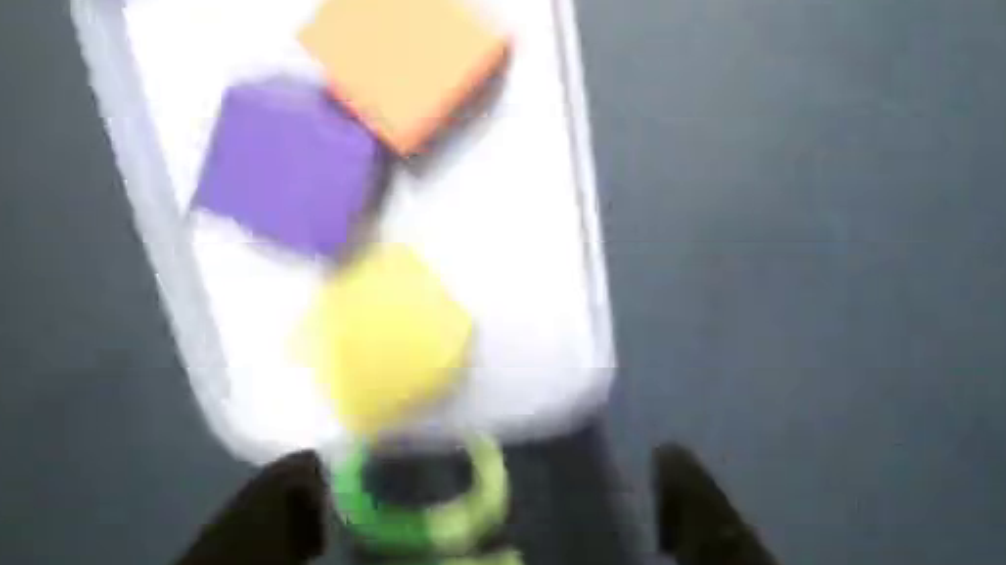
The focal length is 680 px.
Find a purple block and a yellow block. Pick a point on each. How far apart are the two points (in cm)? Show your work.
Purple block: at (294, 165), depth ≈ 12.1 cm
Yellow block: at (384, 327), depth ≈ 13.8 cm
Gap across the image ≈ 3.4 cm
Depth gap = 13.8 - 12.1 = 1.7 cm
Distance = √(gap across the image² + depth gap²) = √(3.4² + 1.7²) = 3.8 cm
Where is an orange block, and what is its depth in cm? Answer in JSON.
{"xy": [402, 43], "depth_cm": 11.6}
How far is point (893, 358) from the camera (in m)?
0.149
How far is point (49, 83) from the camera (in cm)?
13.7
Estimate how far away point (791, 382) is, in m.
0.151
